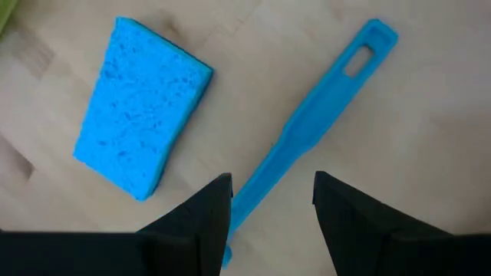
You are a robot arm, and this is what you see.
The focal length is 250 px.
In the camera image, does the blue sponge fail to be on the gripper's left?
no
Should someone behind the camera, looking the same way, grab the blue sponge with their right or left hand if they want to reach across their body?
right
